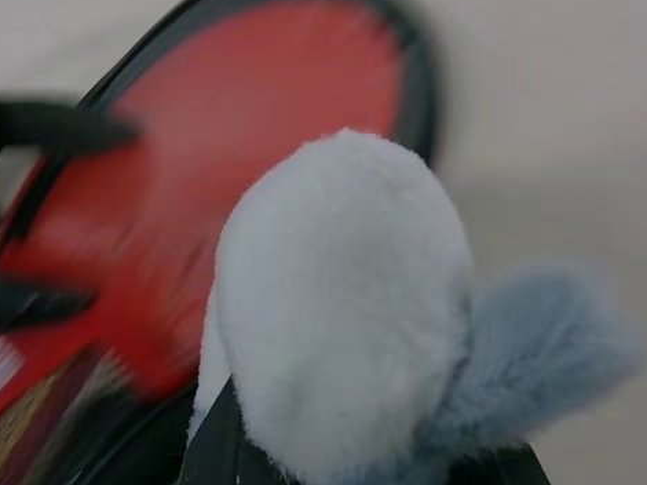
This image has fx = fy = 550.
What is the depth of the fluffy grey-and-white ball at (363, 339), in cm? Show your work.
Real span ≈ 4.1 cm
Edge pixels: (232, 212), (478, 450)
Span in the image = √((478 − 232)² + (450 − 212)²) = 342 px
Distance = focal length × real span / span in the image = 550 × 4.1 / 342 = 6.6 cm
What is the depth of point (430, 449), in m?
0.060
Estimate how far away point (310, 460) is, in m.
0.060
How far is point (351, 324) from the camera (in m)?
0.060
